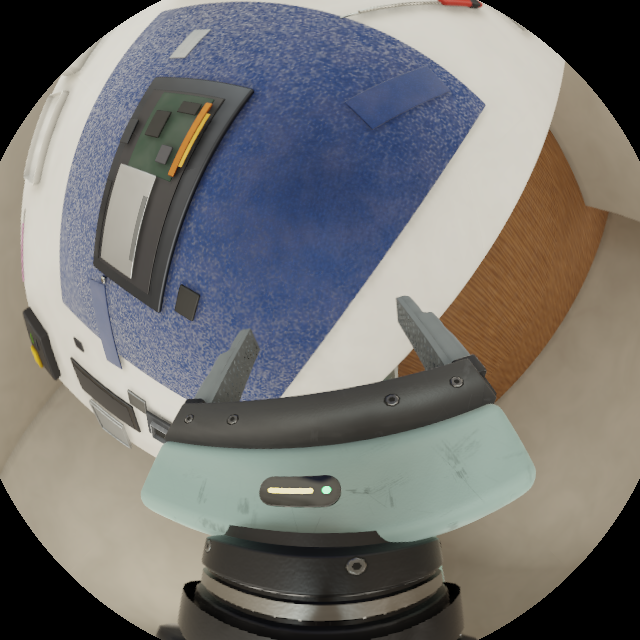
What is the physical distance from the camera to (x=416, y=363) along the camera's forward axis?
3.966 feet

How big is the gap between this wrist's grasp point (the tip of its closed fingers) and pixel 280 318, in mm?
92

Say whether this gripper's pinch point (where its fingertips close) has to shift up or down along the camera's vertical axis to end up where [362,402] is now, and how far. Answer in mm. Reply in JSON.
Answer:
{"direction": "down", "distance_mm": 20}

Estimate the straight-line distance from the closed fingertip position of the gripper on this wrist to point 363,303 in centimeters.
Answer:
9.1

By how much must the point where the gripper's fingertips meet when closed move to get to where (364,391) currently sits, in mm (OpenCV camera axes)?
(11, 18, -91)

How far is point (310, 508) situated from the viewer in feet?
0.108

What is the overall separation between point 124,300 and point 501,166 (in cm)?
52.7

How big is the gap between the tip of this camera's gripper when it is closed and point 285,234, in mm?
99

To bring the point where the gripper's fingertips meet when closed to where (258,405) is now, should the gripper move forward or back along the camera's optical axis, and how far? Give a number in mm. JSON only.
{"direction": "back", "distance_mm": 87}

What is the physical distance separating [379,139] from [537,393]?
2194mm

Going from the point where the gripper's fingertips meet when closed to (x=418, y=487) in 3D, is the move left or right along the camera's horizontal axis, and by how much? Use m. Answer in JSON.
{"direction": "right", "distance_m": 0.018}

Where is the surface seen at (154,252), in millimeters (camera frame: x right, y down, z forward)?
(-185, -75, 183)

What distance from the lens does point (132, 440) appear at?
0.477m

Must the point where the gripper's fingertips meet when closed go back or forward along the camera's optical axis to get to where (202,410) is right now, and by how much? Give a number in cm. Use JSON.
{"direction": "back", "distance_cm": 8.5}

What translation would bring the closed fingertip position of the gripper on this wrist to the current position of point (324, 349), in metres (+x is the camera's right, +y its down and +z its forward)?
(0.003, 0.032, 0.105)

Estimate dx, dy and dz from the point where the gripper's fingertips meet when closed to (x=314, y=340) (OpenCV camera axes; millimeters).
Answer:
(-9, 20, 92)

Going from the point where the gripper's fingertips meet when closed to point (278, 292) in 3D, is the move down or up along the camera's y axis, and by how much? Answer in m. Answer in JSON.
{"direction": "up", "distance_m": 0.032}

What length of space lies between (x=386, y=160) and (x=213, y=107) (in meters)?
0.177

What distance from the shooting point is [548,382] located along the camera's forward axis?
1.023m

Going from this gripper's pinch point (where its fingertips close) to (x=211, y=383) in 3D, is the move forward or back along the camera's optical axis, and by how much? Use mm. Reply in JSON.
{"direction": "back", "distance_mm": 51}
